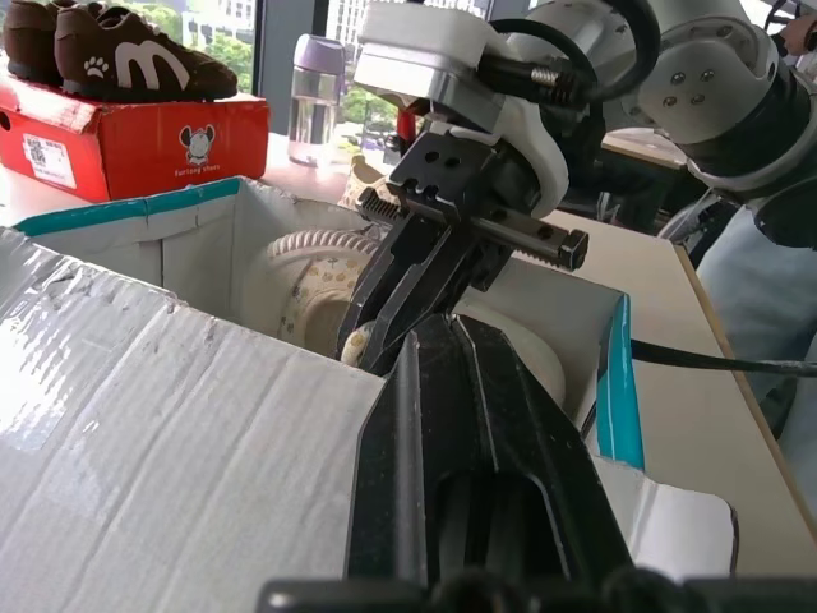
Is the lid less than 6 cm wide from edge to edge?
yes

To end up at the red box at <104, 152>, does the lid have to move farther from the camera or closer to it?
closer

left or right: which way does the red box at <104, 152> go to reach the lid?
right

